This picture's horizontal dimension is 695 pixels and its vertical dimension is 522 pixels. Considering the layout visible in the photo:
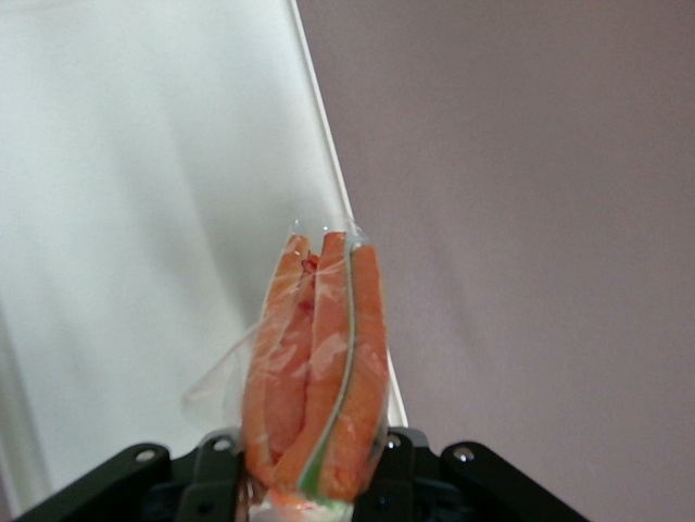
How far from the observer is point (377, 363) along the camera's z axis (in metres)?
0.120

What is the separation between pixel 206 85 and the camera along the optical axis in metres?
0.287

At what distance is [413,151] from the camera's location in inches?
11.48

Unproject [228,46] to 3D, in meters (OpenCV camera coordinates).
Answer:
(-0.085, -0.149, 0.287)

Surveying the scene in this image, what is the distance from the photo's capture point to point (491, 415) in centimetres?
29.5

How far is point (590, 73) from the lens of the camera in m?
0.294

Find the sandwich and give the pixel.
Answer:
[315,371]

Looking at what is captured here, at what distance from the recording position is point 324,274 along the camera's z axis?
5.77 inches

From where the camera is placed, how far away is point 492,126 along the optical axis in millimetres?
293

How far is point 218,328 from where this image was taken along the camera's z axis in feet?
0.946

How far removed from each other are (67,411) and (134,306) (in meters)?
0.086

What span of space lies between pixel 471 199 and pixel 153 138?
224 millimetres

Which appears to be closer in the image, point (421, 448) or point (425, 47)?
point (421, 448)

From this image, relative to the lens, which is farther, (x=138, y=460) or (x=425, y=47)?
(x=425, y=47)

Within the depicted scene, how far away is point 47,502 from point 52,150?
0.273 metres

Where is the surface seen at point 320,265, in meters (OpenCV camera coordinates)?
(-0.011, 0.002, 0.152)

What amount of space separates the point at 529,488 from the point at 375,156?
0.778ft
